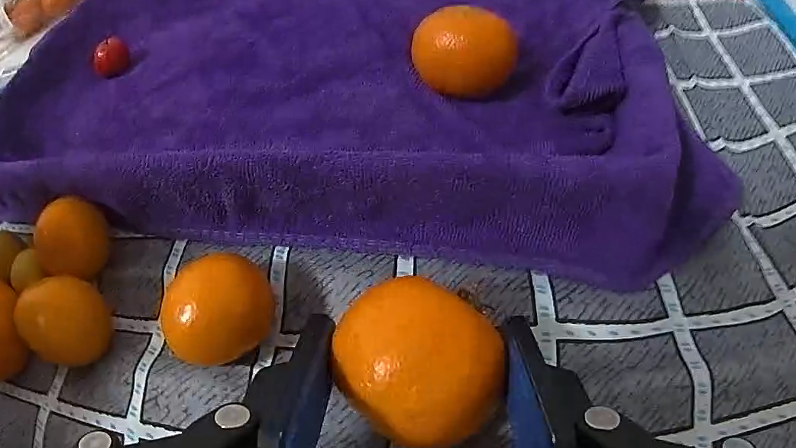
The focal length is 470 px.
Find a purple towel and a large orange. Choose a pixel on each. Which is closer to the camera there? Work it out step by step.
Purple towel: pixel (286, 118), depth ≈ 18.9 cm
Large orange: pixel (420, 362), depth ≈ 9.3 cm
Comparison: 9.3 < 18.9
Answer: large orange
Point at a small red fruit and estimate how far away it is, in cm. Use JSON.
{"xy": [111, 56], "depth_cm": 22.1}
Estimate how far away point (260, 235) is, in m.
0.151
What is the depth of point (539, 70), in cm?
19.3
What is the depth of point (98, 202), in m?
0.148
